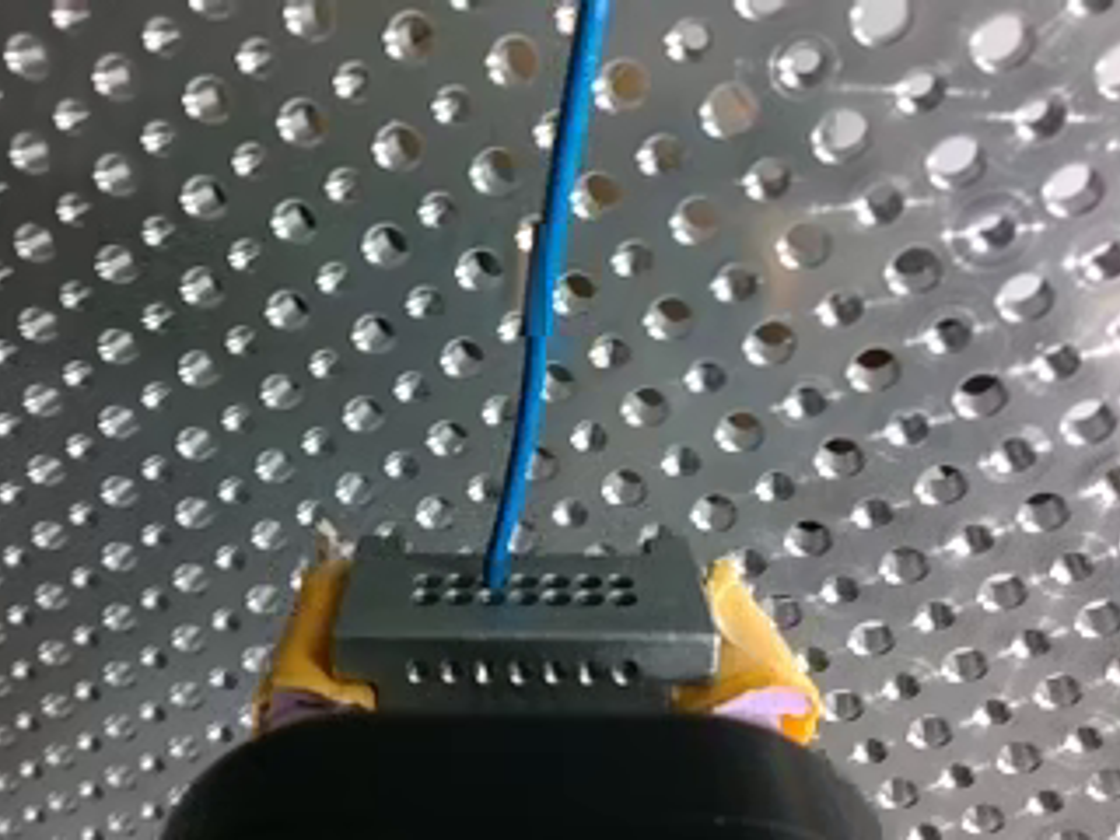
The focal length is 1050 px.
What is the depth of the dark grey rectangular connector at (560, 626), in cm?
11.5
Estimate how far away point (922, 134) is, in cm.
18.3
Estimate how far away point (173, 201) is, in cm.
22.3
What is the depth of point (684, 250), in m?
0.202
